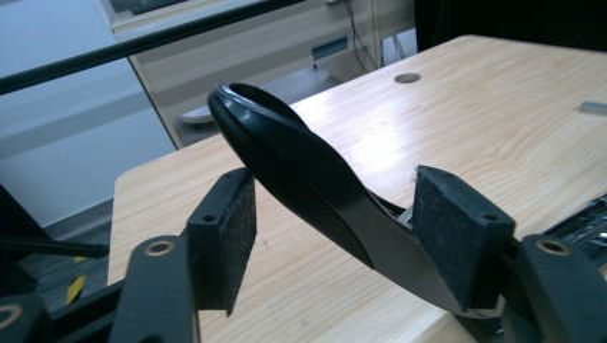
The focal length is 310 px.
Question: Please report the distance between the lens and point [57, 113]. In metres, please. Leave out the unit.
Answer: 1.176

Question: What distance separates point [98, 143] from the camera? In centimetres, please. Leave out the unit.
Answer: 128.5

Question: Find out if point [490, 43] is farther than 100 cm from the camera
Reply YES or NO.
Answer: NO.

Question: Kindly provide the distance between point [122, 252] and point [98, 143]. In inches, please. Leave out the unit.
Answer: 44.9

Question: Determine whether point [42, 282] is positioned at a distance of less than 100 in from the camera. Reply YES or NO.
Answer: YES.

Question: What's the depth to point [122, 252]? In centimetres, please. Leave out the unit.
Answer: 36.6

